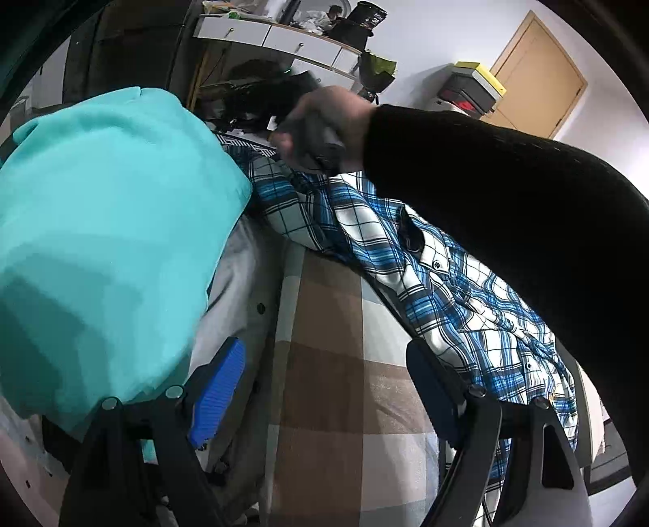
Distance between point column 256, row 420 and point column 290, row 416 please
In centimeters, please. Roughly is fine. 3
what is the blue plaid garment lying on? a brown, grey and white checked fabric
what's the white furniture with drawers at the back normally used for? it's normally used for storing things in the drawers and setting items on top.
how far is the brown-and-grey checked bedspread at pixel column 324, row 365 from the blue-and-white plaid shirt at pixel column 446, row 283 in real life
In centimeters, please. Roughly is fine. 18
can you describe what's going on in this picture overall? it's a wide-angle view of a room with clothes and fabric spread out on a checked surface, including a teal piece on the left and a blue plaid one on the right. an arm in a black sleeve reaches in from the right holding something dark, and black gripper jaws show at the bottom. white drawers and a light wooden door are in the background.
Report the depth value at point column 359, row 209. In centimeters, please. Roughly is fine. 25
